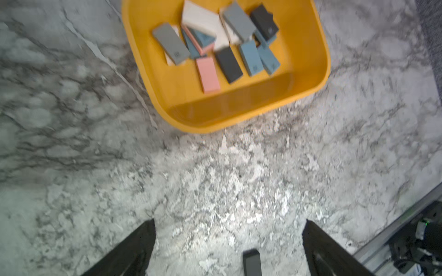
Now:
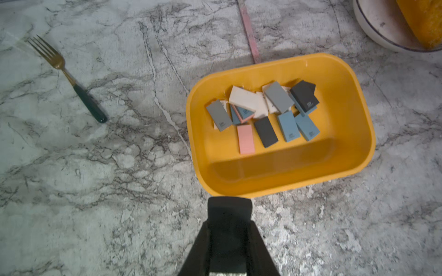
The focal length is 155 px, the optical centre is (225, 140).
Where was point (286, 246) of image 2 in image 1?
[261, 180]
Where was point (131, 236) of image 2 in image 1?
[71, 216]
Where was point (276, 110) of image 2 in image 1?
[238, 38]
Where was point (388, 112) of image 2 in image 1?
[331, 47]
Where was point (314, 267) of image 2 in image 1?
[286, 191]
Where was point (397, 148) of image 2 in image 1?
[338, 79]
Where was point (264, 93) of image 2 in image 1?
[222, 16]
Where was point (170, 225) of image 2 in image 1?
[128, 189]
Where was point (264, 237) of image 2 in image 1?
[240, 177]
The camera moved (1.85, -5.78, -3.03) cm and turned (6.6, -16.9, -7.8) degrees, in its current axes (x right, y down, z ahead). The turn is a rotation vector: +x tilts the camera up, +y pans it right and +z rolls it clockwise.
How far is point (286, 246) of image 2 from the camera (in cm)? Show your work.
Same point in image 1: (261, 180)
Lens distortion: small, but non-square pixels can throw off triangulation
Estimated depth ≈ 24.0 cm
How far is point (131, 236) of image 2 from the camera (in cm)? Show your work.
Same point in image 1: (71, 216)
Lens distortion: small, but non-square pixels can throw off triangulation
Estimated depth ≈ 24.2 cm
